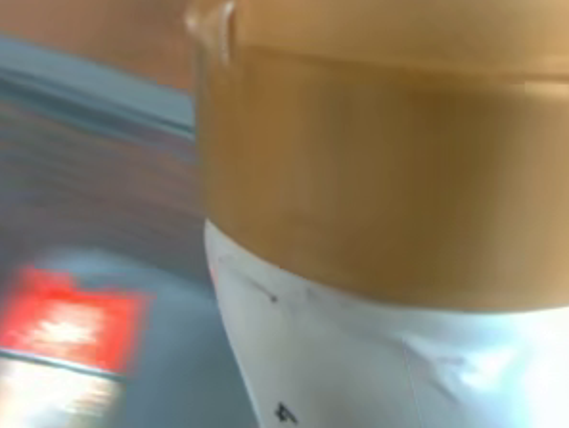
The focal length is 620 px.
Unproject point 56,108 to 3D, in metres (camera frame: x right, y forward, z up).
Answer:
(-0.139, 0.417, 0.066)

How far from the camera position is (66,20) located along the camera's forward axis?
0.645m

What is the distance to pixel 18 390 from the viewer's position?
20.84 inches

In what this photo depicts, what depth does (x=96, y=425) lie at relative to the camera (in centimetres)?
51.0

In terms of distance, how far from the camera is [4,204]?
1.698 feet

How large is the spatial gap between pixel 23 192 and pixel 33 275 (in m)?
0.084

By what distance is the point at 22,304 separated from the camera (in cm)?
55.5

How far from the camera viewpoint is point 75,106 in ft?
1.354

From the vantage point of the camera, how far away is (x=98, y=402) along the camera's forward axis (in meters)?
0.517

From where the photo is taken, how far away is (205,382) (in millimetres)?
508

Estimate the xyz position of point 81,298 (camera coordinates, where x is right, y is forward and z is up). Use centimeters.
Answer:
(-16.1, 55.0, -6.8)

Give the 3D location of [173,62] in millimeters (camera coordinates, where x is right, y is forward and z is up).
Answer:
(-109, 655, 154)

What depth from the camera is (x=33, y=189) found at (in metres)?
0.507
